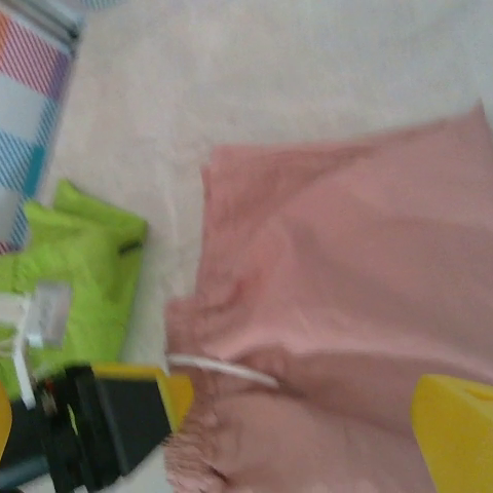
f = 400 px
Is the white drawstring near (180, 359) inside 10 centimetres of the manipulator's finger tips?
no
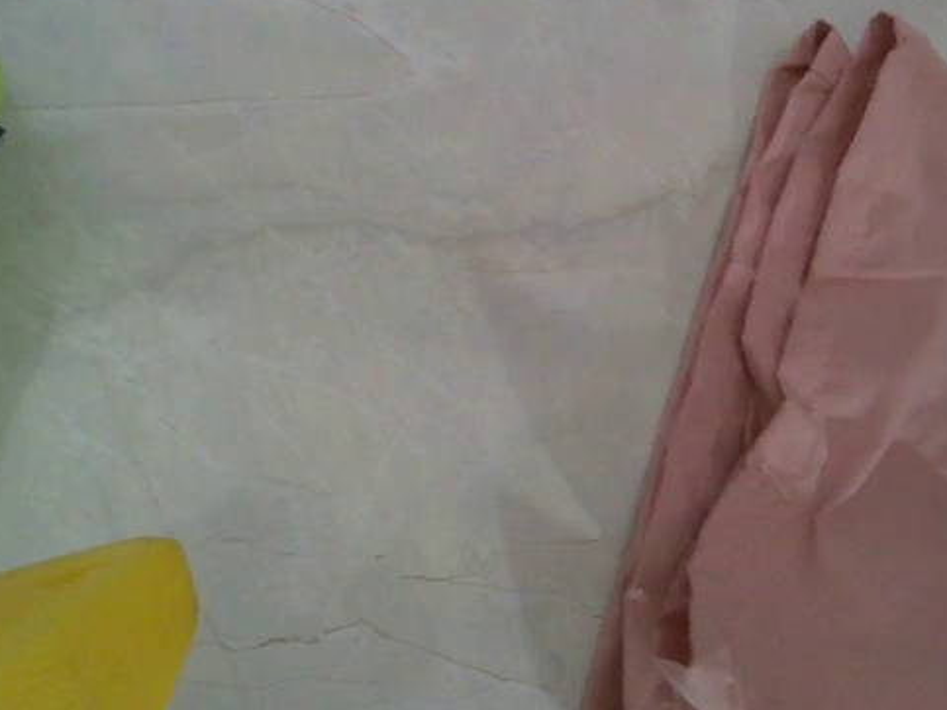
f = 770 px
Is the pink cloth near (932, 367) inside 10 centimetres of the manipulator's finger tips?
no
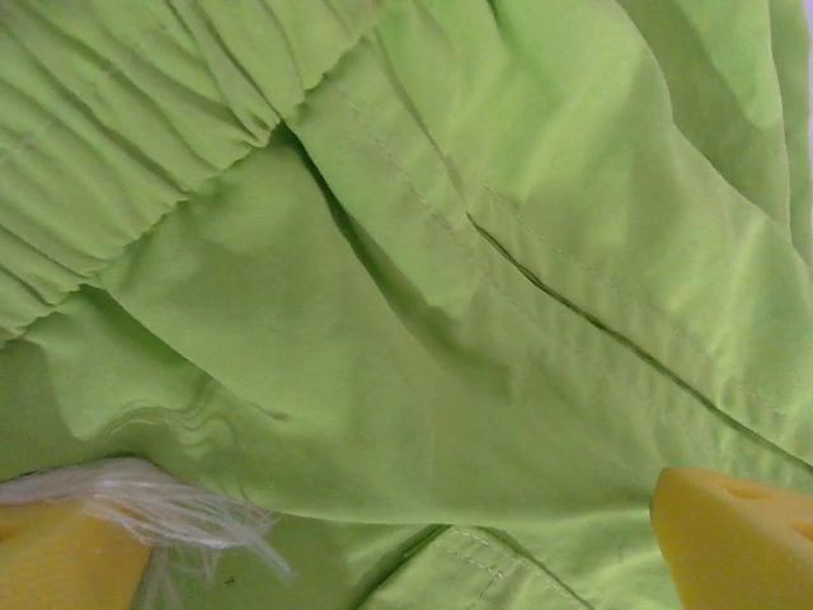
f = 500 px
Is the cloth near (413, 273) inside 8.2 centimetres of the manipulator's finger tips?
yes
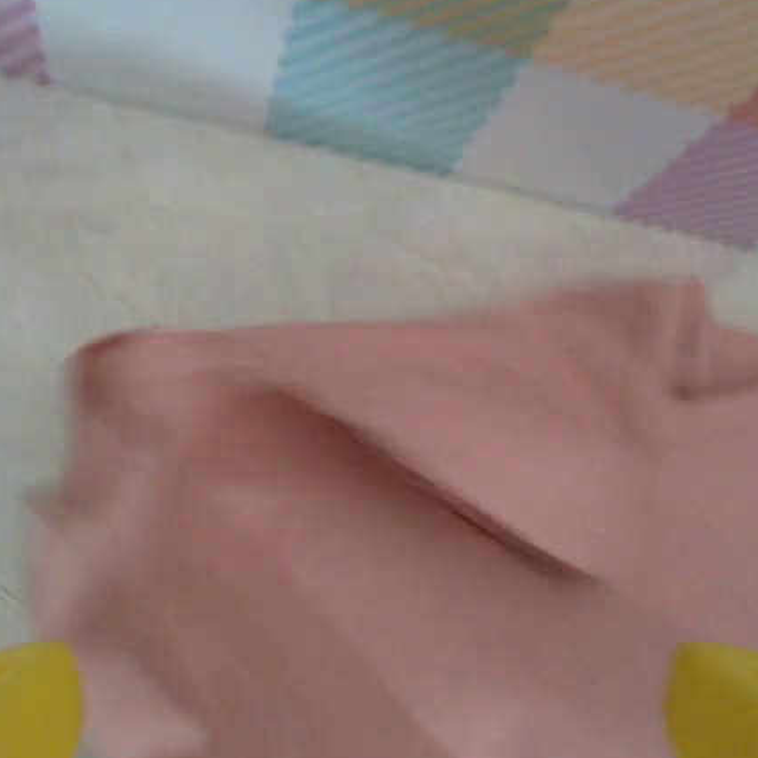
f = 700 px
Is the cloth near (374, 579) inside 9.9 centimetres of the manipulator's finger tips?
no
